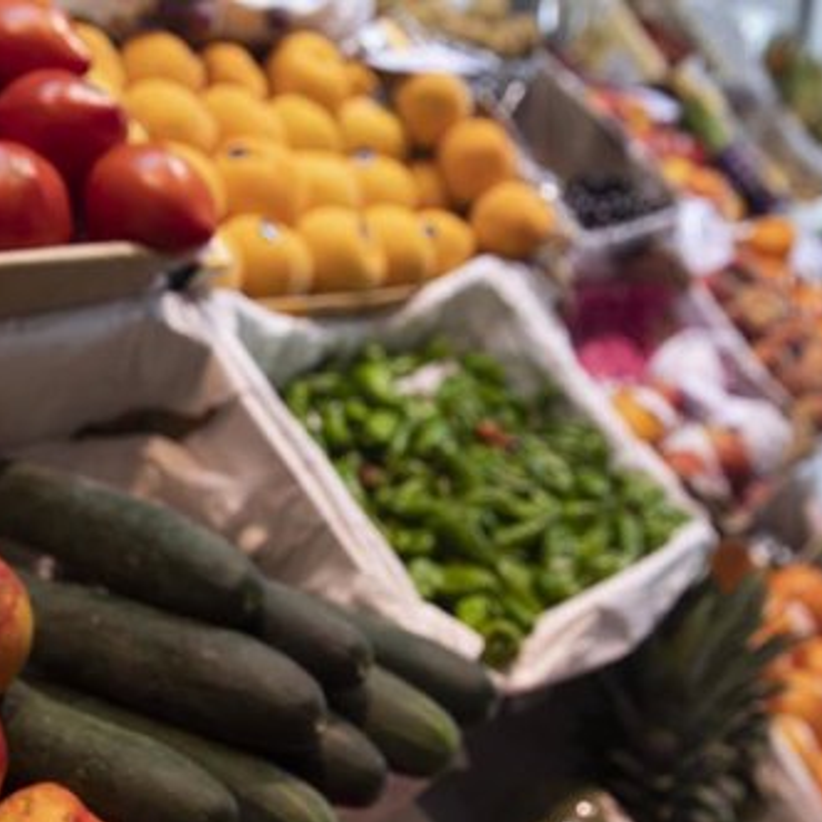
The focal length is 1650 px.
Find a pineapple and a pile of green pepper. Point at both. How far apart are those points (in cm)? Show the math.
Pineapple: at (694, 771), depth ≈ 127.8 cm
Pile of green pepper: at (481, 486), depth ≈ 119.1 cm
Offset in the image plane ≈ 27.9 cm
Depth offset = 127.8 - 119.1 = 8.7 cm
Total distance = √(offset in the image plane² + depth offset²) = √(27.9² + 8.7²) = 29.2 cm
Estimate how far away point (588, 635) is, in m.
1.080
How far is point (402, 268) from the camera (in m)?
1.312
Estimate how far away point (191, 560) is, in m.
0.883
